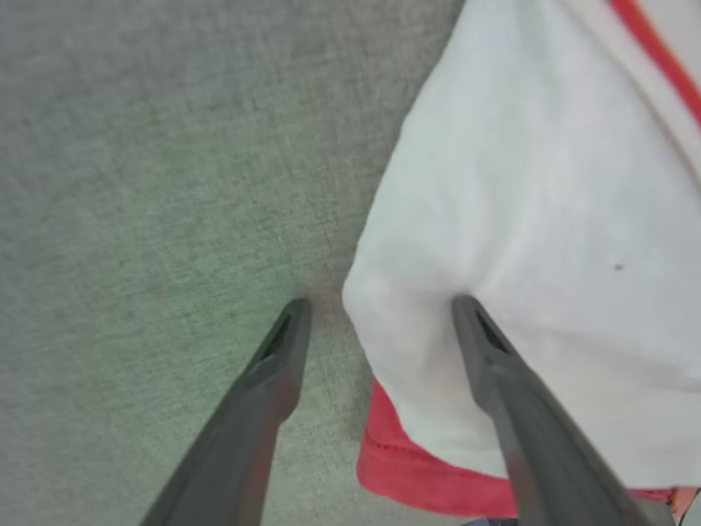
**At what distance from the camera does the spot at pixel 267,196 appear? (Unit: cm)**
Measured from the camera, the spot at pixel 267,196 is 9 centimetres away.

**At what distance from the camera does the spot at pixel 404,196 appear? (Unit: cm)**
Measured from the camera, the spot at pixel 404,196 is 9 centimetres away.

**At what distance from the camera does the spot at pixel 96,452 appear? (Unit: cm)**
Measured from the camera, the spot at pixel 96,452 is 13 centimetres away.

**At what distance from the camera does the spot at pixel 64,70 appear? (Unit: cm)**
Measured from the camera, the spot at pixel 64,70 is 8 centimetres away.

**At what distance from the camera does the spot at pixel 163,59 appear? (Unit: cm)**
Measured from the camera, the spot at pixel 163,59 is 8 centimetres away.

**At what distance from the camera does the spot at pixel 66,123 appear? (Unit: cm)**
Measured from the camera, the spot at pixel 66,123 is 9 centimetres away.

